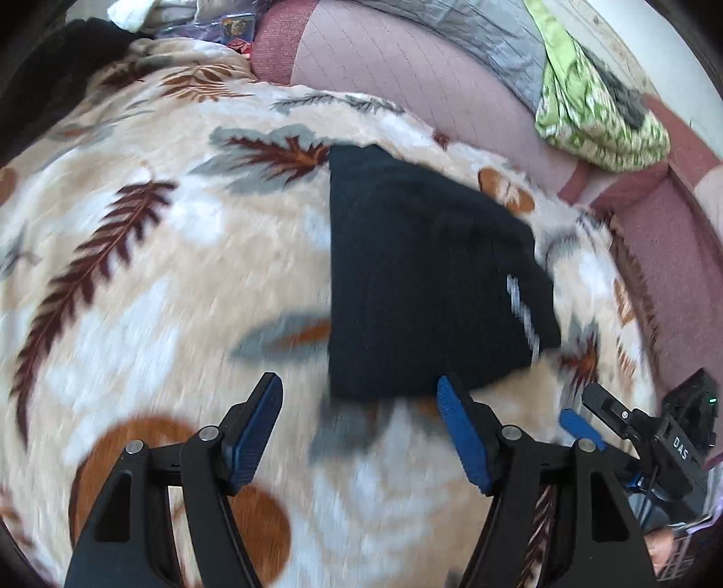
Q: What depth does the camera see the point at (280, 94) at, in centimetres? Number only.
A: 29.8
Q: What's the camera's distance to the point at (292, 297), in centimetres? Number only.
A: 16.7
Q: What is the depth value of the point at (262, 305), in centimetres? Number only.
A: 15.8
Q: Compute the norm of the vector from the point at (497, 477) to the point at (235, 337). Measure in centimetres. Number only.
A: 14.0
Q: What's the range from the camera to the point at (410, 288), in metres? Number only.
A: 0.142
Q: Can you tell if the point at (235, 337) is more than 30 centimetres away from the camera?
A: No.
